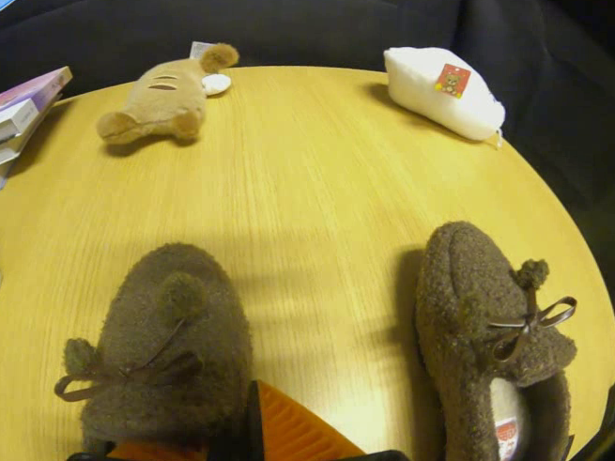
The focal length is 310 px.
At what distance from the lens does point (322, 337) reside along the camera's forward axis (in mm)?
186

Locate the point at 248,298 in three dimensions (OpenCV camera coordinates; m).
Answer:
(-0.039, 0.052, 0.200)

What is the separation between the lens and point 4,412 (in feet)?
0.320

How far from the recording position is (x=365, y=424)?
0.149 metres

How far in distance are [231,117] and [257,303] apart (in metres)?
0.288

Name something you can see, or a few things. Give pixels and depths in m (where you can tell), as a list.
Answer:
- tabletop (307, 183): 0.285 m
- white pouch (443, 91): 0.325 m
- tan plush toy (161, 103): 0.286 m
- brown fuzzy shoe (166, 343)

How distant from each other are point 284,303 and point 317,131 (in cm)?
24.5

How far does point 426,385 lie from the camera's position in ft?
0.555

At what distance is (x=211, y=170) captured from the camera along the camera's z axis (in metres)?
0.288

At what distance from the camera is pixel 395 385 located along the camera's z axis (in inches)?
6.60

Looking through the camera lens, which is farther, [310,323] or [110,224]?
[110,224]

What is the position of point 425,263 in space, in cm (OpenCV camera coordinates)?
(7.9, 2.2, 19.1)

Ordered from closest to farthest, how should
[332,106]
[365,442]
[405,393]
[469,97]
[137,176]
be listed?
[365,442], [405,393], [137,176], [469,97], [332,106]

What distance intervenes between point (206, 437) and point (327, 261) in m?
0.164

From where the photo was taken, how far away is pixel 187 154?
305mm

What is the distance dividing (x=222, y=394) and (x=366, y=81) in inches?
23.05

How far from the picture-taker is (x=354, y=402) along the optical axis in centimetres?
15.8

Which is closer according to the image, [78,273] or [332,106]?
[78,273]
